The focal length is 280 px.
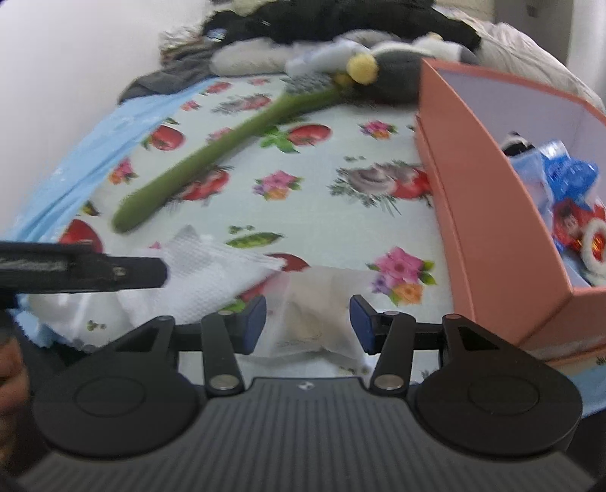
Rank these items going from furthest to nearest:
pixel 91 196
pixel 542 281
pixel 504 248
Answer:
pixel 91 196 → pixel 504 248 → pixel 542 281

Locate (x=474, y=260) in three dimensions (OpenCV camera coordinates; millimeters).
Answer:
(116, 18, 171)

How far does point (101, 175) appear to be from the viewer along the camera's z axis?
15.86 inches

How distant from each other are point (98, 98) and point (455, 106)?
1.619 meters

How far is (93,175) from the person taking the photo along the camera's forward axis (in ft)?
1.358

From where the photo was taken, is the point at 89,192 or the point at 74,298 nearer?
the point at 74,298

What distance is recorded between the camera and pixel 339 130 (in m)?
0.407

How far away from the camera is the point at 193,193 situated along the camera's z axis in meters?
0.338

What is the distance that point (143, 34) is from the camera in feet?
3.982

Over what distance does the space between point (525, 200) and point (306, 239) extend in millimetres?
196

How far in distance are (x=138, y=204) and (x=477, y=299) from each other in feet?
1.191

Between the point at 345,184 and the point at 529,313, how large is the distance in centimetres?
24.9

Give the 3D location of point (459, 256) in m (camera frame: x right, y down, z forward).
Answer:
(0.118, 0.018, 0.195)

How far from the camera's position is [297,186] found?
32.5cm

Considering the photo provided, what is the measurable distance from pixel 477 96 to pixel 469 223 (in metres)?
0.252

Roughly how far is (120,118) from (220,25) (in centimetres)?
131.0

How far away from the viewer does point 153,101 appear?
2.160ft

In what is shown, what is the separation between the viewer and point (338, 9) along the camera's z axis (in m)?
0.581

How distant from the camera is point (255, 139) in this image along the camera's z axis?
0.416m

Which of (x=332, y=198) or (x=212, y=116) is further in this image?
(x=212, y=116)

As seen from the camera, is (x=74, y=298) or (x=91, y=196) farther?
(x=91, y=196)

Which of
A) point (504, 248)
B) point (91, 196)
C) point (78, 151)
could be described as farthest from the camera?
point (78, 151)

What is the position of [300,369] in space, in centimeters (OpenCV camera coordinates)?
(-0.5, 9.7, 18.4)
